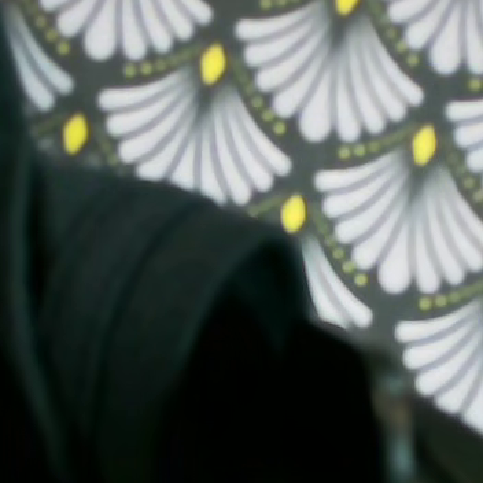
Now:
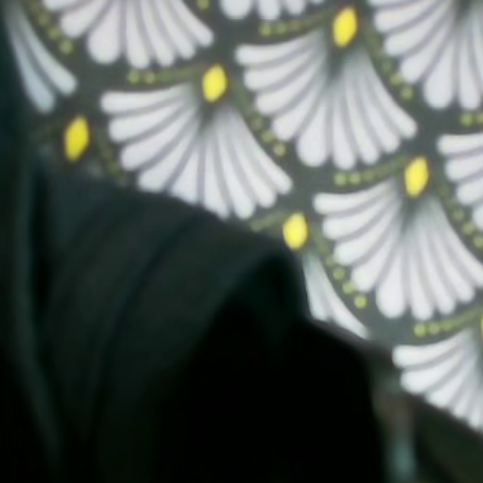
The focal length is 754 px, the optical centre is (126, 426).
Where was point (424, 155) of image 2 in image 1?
[432, 123]
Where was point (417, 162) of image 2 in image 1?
[425, 130]
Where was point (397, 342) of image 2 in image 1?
[401, 318]
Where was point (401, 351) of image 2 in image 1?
[405, 327]
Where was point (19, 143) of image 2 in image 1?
[17, 136]
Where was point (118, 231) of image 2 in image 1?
[113, 220]
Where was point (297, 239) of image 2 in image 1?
[295, 222]
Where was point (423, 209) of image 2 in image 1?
[431, 178]
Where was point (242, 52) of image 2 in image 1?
[241, 28]
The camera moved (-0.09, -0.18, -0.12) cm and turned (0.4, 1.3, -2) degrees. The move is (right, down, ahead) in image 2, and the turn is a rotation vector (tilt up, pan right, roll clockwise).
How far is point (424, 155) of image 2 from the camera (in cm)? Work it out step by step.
Match in image 1: (432, 123)
Lens distortion: small
Without the rotation = (432, 123) rotated by (-0.4, -1.3, 2) degrees = (422, 142)
Shift in y = 142 - 155 = -13 px
Pixels from centre = 142 - 426 = -284 px
Depth = (focal length * move down - pixels from centre * move ahead) / shift = (754 * (-0.18) - (-284) * (-0.12)) / (-13) = (-135.72 - 34.08) / (-13) = -169.8 / (-13) = 13.1 cm
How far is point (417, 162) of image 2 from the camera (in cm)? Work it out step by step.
Match in image 1: (425, 130)
Lens distortion: small
Without the rotation = (425, 130) rotated by (-0.4, -1.3, 2) degrees = (415, 149)
Shift in y = 149 - 162 = -13 px
Pixels from centre = 149 - 426 = -277 px
Depth = (focal length * move down - pixels from centre * move ahead) / shift = (754 * (-0.18) - (-277) * (-0.12)) / (-13) = (-135.72 - 33.24) / (-13) = -168.96 / (-13) = 13.0 cm
